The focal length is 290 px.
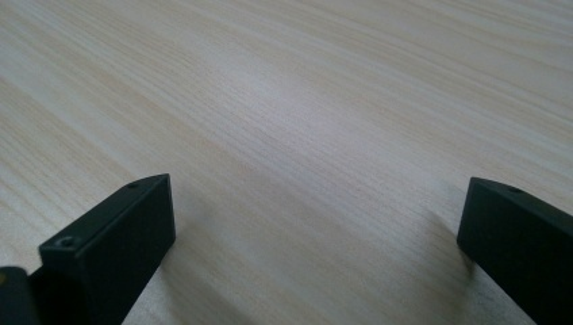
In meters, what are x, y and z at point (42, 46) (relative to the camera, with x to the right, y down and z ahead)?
(-0.114, -0.054, 0.136)

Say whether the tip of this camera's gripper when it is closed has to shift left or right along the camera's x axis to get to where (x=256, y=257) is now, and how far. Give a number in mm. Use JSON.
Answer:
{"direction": "left", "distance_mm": 18}

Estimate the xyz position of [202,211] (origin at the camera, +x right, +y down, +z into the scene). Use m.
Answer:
(-0.029, 0.017, 0.100)

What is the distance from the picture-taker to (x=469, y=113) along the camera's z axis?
0.387 ft

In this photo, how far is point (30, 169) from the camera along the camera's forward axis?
0.353 feet

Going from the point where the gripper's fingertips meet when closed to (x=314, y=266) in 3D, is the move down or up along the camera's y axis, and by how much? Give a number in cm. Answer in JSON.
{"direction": "down", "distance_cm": 2.6}

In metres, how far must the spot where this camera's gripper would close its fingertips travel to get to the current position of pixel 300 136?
0.02

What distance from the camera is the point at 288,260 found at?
0.305ft

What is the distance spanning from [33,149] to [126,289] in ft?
0.28

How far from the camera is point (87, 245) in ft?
0.17

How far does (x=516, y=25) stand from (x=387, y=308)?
0.15 meters

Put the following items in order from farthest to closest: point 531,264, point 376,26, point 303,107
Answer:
point 376,26, point 303,107, point 531,264

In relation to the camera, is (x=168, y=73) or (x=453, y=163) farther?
(x=168, y=73)

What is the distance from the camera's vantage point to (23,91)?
0.408 feet

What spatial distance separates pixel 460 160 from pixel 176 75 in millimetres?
120

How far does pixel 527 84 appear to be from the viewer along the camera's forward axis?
0.12 m

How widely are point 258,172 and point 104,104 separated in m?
0.07

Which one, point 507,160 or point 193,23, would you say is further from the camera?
point 193,23

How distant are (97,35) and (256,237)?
124mm

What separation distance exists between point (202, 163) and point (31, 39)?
0.11m

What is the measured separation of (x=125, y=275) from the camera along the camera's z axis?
0.06 metres

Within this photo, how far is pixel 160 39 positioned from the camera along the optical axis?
0.14 metres

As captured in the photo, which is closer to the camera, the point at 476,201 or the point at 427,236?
the point at 476,201

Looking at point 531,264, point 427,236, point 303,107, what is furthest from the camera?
point 303,107

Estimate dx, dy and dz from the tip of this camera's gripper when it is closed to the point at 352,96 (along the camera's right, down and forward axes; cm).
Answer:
(1.9, -3.4, 1.0)

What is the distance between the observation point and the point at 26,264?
9.1 cm

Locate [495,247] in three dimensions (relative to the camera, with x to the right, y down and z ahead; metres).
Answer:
(0.050, 0.020, 0.070)
